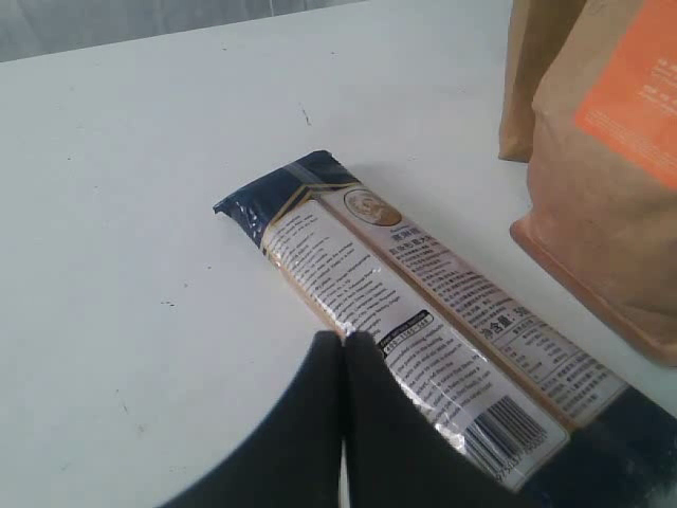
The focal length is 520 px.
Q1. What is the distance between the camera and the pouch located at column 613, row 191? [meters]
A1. 0.248

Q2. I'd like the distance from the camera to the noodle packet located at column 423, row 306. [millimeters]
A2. 270

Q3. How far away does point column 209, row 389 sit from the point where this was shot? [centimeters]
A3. 27.2

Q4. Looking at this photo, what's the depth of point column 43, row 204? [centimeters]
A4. 41.0

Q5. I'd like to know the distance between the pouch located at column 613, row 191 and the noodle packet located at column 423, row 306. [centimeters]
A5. 10.5

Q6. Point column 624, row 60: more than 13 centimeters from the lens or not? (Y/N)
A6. Y

